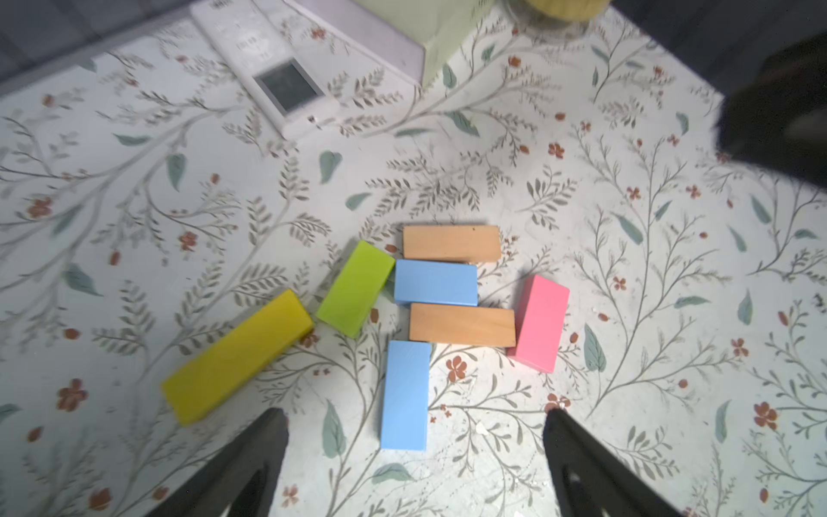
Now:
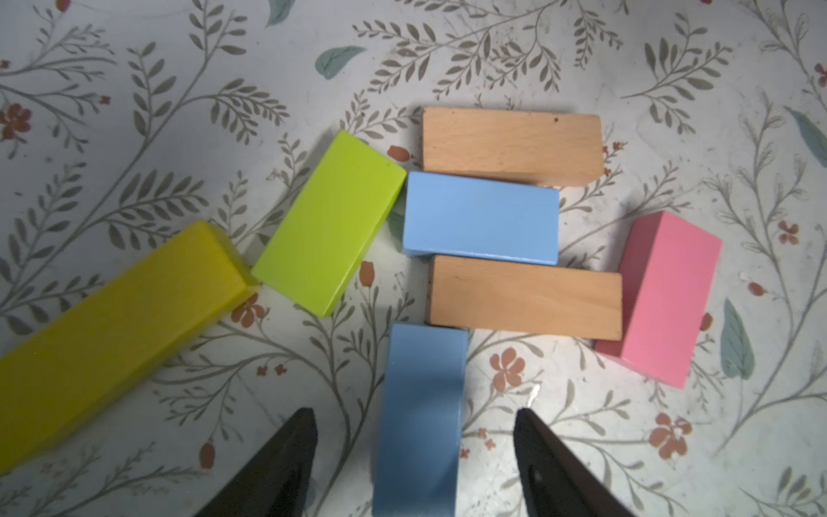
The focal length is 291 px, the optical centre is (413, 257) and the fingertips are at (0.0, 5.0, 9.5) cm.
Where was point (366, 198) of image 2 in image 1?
[374, 273]
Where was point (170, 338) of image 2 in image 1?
[268, 354]
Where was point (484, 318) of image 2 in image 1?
[439, 336]
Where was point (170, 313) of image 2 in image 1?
[273, 338]
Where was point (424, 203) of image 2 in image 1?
[406, 275]
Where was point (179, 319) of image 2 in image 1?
[278, 341]
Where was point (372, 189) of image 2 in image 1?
[377, 269]
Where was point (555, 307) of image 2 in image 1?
[477, 329]
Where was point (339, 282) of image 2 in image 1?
[360, 320]
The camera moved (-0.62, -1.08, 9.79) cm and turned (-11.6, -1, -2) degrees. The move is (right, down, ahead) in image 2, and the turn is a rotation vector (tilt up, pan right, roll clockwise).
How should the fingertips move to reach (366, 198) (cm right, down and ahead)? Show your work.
Match in image 1: (374, 273)
Lens distortion: small, but non-square pixels can throw off triangulation
Depth by eye ≈ 10.9 cm
Right of the camera = (x - centre x) · depth / focal length = (366 - 413) · 10.9 / 291 = -1.8 cm
Down from the camera = (y - centre y) · depth / focal length = (198 - 257) · 10.9 / 291 = -2.2 cm
From the fingertips = (right, down, depth) - fingertips = (-1.8, -2.2, 10.9) - (0.0, 5.0, 9.5) = (-1.8, -7.2, 1.4) cm
Is that point where the fingertips would close? no
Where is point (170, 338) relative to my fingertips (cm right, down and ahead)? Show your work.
Match in image 1: (268, 354)
Lens distortion: small
With the camera's turn undone = (268, 354) rotated by (11.6, 1, 2) degrees = (278, 287)
Parallax in x = 278 - 170 = 108 px
Pixels from centre = 278 - 413 = -135 px
Depth = (focal length · move right - pixels from centre · move ahead) / parallax = (291 · (-0.62) - (-135) · 9.79) / 108 = (-180.42 - (-1321.65)) / 108 = 1141.23 / 108 = 10.6 cm
Right of the camera ≈ -8.9 cm
Down from the camera ≈ 2.8 cm
From the fingertips = (right, down, depth) - fingertips = (-8.9, 2.8, 10.6) - (0.0, 5.0, 9.5) = (-8.9, -2.2, 1.1) cm
Is that point where the fingertips would close? no
